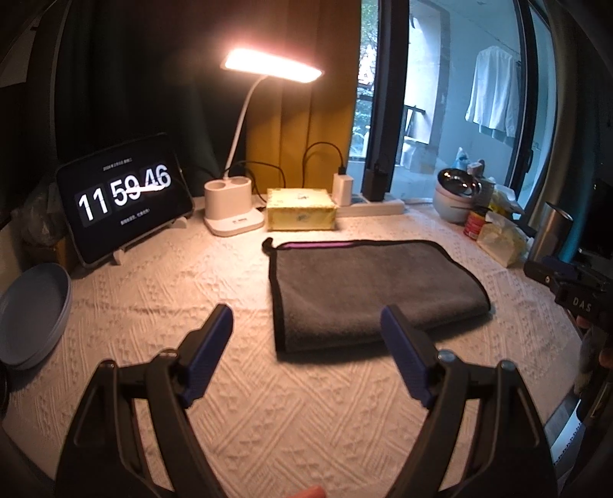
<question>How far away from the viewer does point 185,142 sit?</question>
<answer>39.4 centimetres</answer>
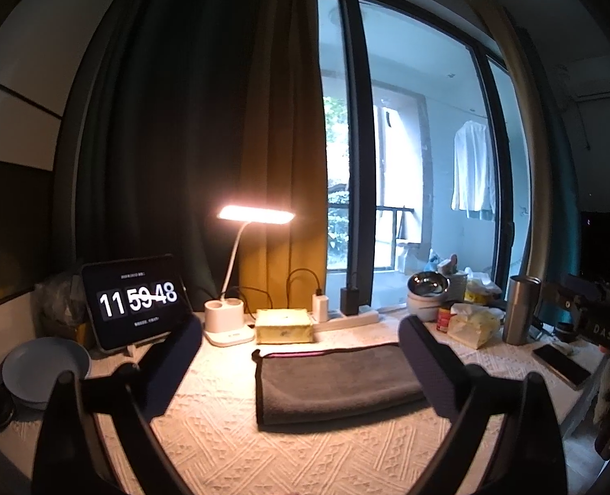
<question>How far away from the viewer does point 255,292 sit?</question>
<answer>62.1 centimetres</answer>
